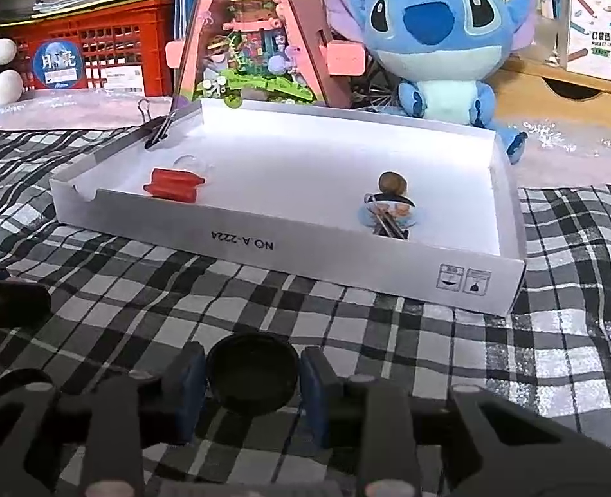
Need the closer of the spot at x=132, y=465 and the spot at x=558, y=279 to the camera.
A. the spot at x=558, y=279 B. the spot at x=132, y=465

B

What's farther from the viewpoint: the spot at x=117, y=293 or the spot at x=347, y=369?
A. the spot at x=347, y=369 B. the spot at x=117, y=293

B

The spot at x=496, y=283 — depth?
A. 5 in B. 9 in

B

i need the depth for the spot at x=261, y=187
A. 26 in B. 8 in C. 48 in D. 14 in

D

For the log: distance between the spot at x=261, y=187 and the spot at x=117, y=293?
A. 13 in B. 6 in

B

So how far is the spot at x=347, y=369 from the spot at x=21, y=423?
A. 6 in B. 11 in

A

